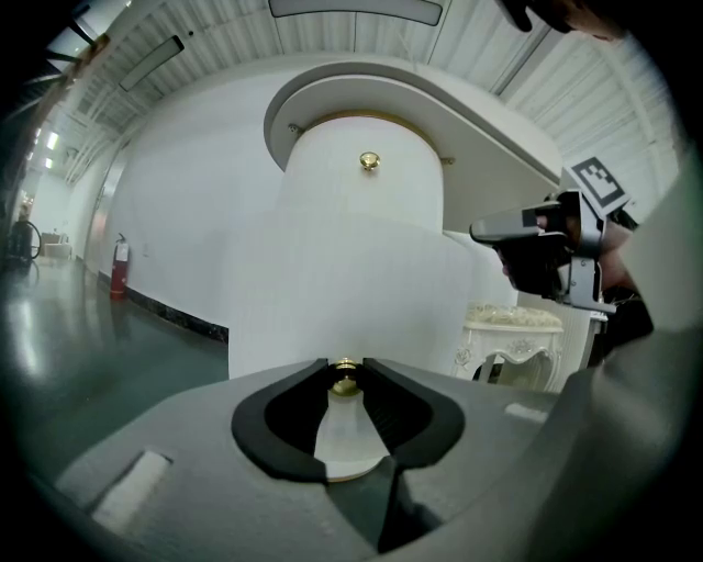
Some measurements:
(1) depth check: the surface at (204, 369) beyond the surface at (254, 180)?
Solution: No.
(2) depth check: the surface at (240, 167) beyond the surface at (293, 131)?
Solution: Yes.
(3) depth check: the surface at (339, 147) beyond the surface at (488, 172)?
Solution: No.
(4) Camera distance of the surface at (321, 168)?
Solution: 213mm.
